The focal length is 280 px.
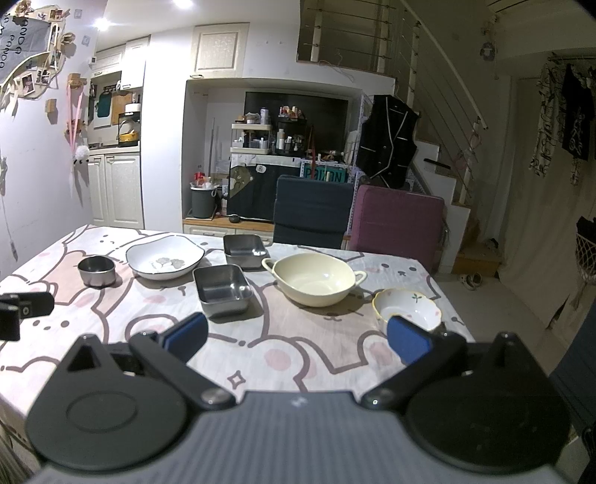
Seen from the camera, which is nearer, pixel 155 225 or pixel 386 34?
pixel 386 34

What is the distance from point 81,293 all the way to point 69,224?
0.79 m

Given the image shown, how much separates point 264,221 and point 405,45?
6.471ft

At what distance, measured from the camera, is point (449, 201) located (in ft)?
7.16

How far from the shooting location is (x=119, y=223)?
7.462 feet

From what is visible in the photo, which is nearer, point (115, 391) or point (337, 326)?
point (115, 391)

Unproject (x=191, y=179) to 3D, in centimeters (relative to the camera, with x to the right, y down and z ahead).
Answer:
(-96.9, -67.1, 233.1)

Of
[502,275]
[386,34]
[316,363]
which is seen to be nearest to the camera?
[316,363]

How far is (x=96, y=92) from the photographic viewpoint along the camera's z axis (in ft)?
6.56

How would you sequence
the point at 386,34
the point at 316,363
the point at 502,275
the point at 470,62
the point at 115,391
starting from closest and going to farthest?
the point at 115,391, the point at 316,363, the point at 386,34, the point at 470,62, the point at 502,275

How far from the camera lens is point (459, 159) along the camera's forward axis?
2037mm

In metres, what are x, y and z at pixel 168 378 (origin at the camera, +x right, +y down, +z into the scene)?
(-0.034, 0.033, 0.062)

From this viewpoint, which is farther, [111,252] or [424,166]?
[424,166]

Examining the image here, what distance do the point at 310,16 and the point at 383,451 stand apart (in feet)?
7.91

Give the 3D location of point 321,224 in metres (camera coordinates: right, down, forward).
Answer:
(0.117, -0.151, 1.440)

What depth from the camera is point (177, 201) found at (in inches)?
87.13

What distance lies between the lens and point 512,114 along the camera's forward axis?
197.7 cm

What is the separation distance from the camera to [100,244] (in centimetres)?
69.9

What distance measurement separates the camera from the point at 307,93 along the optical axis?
219.6 cm

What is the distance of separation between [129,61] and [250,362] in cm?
264.1

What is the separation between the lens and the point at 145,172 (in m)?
2.08

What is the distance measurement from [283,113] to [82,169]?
5.315 ft

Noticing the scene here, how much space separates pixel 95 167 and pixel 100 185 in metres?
0.19
